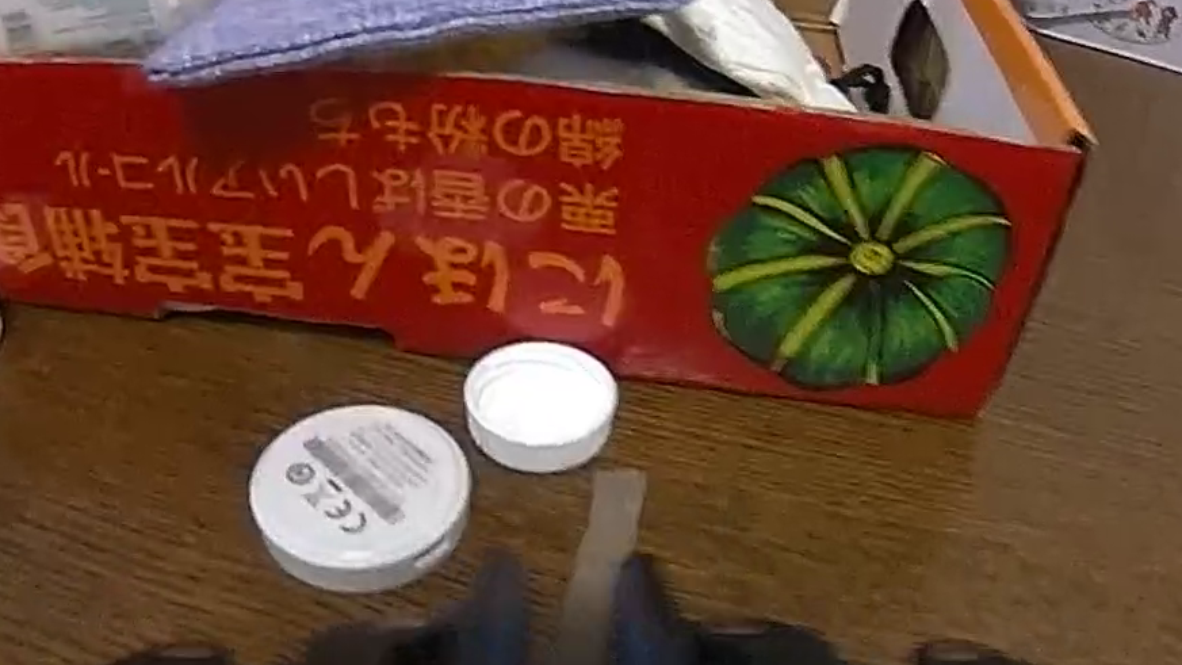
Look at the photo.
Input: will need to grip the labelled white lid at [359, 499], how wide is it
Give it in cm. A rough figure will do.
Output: I'd put it at 4 centimeters.
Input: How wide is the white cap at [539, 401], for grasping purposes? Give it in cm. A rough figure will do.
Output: My estimate is 3 centimeters.
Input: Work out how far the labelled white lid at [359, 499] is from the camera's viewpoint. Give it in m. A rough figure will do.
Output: Its depth is about 0.18 meters.
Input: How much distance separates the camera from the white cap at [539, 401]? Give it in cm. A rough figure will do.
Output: It's 20 centimeters away.
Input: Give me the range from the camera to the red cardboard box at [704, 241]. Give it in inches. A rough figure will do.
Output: Roughly 8 inches from the viewpoint.
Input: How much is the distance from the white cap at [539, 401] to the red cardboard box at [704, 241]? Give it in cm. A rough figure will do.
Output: I'd say 4 centimeters.
